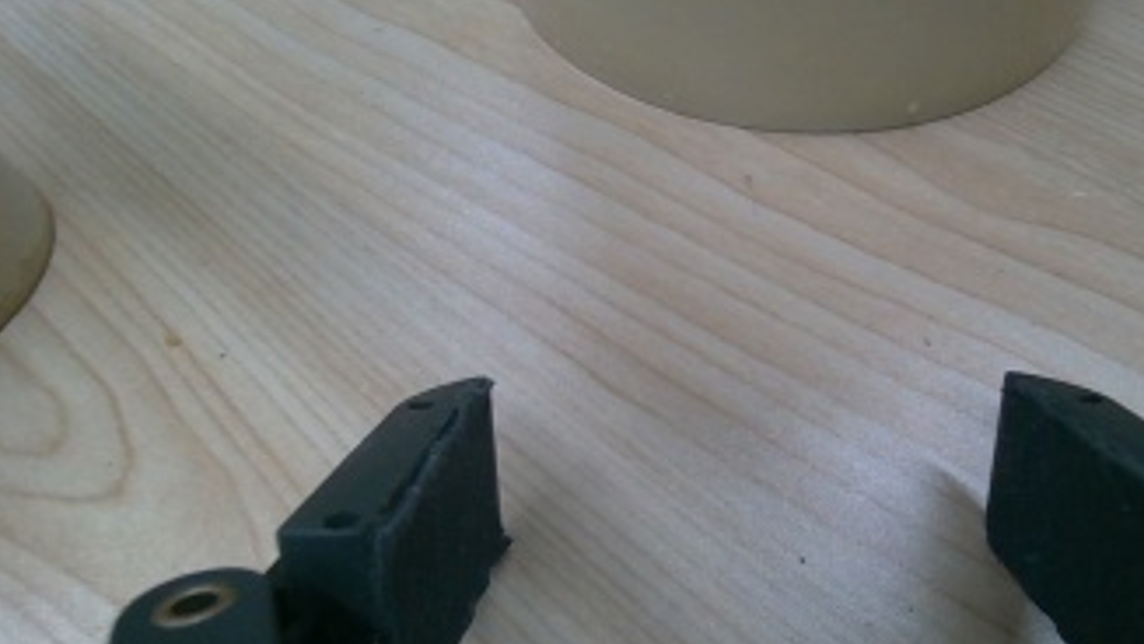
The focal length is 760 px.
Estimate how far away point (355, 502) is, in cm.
6.2
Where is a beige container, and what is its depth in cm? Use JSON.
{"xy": [767, 40], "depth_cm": 12.9}
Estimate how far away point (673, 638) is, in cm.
9.8
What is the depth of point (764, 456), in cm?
11.1
